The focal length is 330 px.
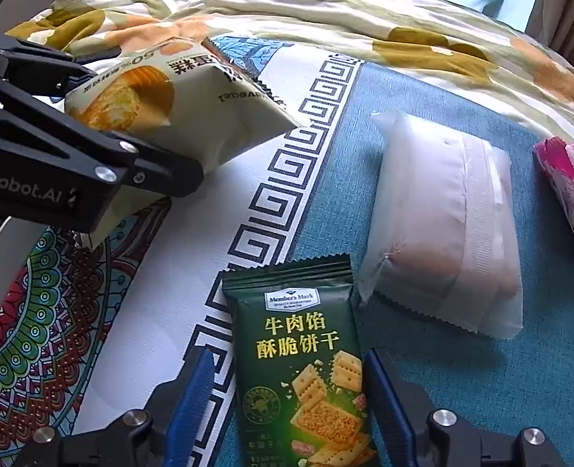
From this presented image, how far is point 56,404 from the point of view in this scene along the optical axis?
0.105 metres

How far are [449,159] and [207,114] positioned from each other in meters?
0.102

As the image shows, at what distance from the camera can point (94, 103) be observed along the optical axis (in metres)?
0.111

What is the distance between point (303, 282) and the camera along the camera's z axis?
5.03 inches

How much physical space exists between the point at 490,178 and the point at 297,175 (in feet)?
0.297

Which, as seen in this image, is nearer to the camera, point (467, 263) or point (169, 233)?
point (467, 263)

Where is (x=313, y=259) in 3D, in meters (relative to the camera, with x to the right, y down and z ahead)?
(0.011, 0.011, 0.133)

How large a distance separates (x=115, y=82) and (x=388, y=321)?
0.499 ft

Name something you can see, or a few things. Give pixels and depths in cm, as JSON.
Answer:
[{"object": "desk", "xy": [550, 388], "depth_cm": 10.5}, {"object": "green cracker packet", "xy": [306, 382], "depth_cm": 10.7}]

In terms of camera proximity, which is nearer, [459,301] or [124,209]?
[459,301]

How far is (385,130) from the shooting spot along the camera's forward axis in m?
0.154

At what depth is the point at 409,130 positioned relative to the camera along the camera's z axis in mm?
137

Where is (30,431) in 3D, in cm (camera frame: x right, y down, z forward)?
(-12.4, 8.9, 9.6)

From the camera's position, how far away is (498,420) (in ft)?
0.333

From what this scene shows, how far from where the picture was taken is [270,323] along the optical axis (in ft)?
0.391

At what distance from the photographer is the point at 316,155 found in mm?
163

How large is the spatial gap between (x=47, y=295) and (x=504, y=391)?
22.1 cm
